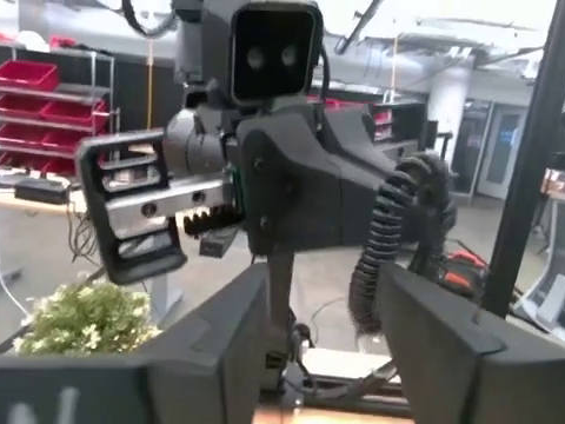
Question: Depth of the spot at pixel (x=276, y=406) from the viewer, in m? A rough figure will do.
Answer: 0.68 m

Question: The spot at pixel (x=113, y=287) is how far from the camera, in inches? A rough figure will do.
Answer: 25 in

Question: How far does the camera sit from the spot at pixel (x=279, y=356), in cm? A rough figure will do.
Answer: 67 cm

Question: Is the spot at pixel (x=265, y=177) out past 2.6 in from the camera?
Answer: yes

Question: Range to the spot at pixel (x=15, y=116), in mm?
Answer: 4617 mm

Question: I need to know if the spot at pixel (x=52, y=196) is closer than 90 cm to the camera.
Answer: no

